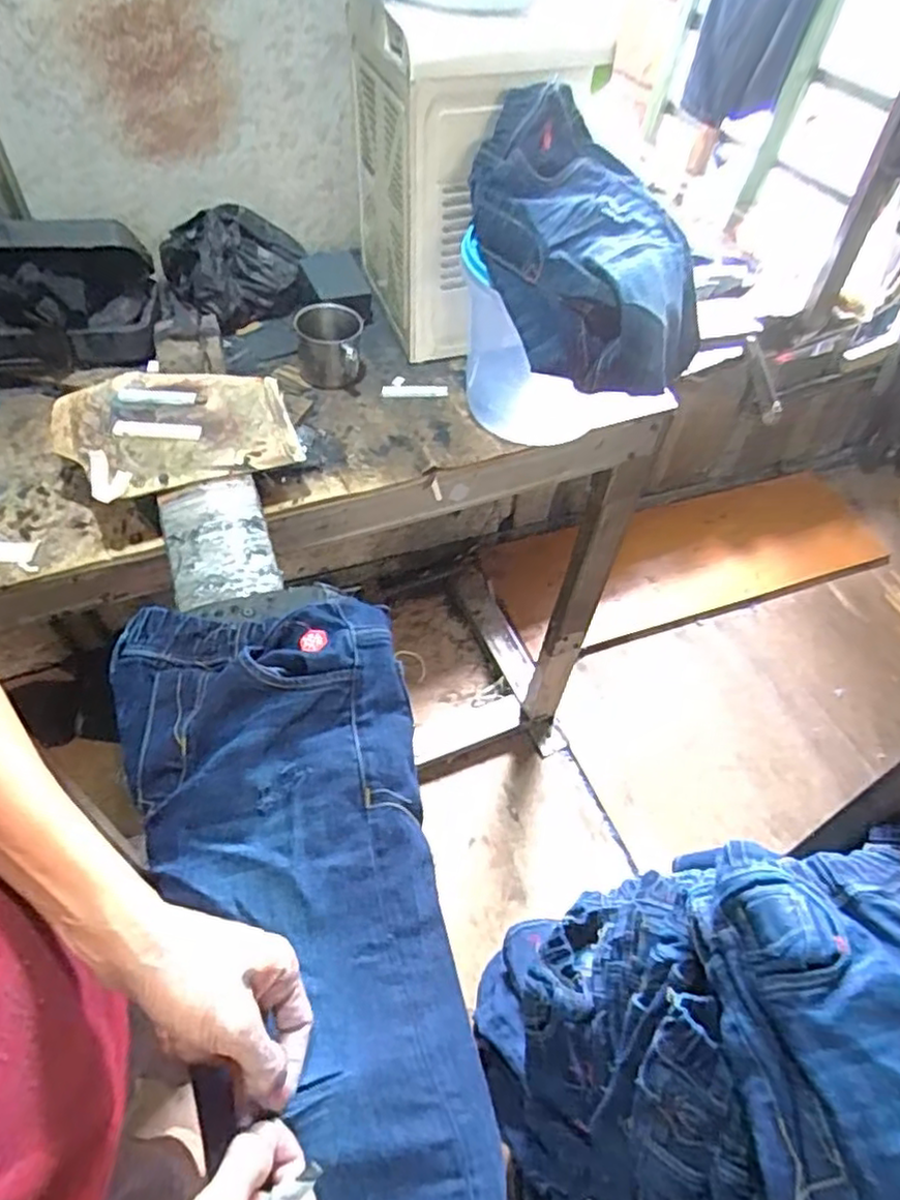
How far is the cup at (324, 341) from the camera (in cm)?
87.3
